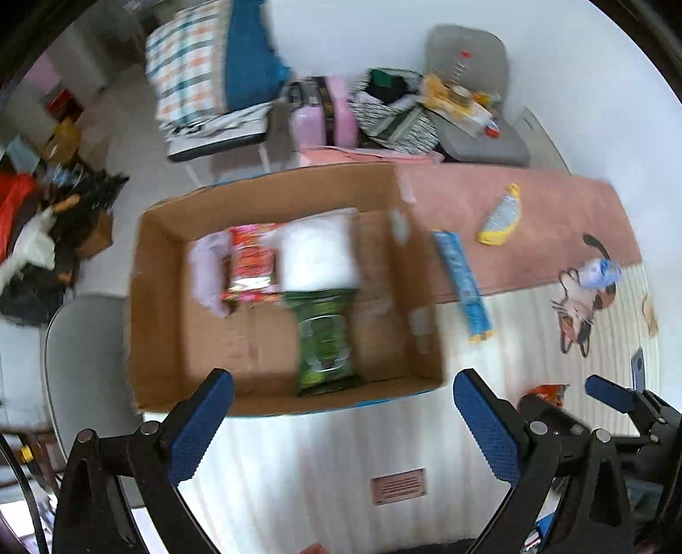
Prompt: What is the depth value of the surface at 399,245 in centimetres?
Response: 34.1cm

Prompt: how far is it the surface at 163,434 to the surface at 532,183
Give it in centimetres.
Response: 63.8cm

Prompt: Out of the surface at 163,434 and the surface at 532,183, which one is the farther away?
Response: The surface at 532,183

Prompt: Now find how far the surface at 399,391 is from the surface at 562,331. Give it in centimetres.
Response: 34.9cm

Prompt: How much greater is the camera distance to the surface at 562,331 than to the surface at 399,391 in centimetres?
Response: 10.9cm

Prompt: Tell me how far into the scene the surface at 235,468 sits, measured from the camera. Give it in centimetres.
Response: 28.9cm

